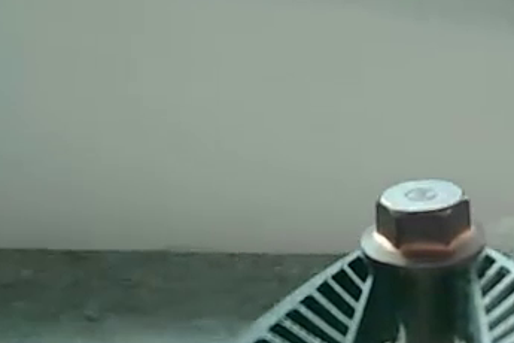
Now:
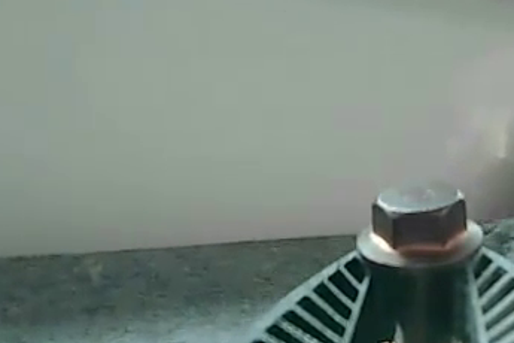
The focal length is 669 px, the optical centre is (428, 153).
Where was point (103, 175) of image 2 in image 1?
[313, 182]
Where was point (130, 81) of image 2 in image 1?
[342, 103]
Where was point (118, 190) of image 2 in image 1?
[323, 195]
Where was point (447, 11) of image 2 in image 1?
out of view
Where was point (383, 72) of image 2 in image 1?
out of view
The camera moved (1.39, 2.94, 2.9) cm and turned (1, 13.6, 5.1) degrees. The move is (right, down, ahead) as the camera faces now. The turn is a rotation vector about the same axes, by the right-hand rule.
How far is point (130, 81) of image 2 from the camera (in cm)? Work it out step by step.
Same point in image 1: (342, 103)
Lens distortion: small
Corrected for the turn = (342, 103) rotated by (-1, -13.6, -5.1) degrees = (169, 128)
Parallax in y = 128 - 81 = 47 px
Pixels from centre = 128 - 153 = -25 px
Depth = (focal length * move down - pixels from centre * move ahead) / parallax = (669 * 2.94 - (-25) * 2.9) / 47 = (1966.86 - (-72.5)) / 47 = 2039.36 / 47 = 43.4 cm
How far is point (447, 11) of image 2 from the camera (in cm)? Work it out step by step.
Same point in image 1: out of view, so can't triangulate
Depth ≈ 55.9 cm
